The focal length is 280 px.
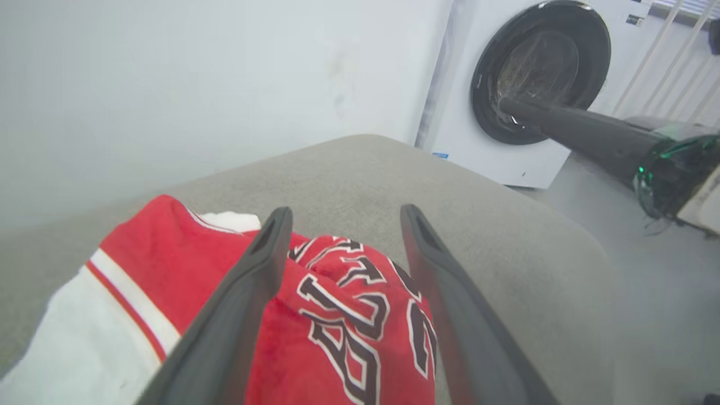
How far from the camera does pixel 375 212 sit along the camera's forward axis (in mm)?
317

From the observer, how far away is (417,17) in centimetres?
80.5

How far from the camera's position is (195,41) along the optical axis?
45.7 cm

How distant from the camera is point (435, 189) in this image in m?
0.394

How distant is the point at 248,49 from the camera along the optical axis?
527mm

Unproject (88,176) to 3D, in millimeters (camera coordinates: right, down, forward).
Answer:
(-442, -27, 433)

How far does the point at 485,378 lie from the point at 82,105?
22.57 inches

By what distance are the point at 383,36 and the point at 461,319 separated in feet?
2.789

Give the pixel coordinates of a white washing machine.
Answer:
(535, 84)

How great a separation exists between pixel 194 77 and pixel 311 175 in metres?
0.315

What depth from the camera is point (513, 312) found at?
0.252 m

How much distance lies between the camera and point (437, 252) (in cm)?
7.8

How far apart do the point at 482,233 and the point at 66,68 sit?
1.968ft

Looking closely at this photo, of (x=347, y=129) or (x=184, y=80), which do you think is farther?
(x=347, y=129)

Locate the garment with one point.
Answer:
[337,315]

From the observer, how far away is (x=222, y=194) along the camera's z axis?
0.303 meters

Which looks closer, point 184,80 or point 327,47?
point 184,80

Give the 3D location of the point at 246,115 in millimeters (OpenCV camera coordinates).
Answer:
(-238, -167, 586)

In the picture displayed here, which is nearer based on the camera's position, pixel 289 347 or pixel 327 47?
pixel 289 347
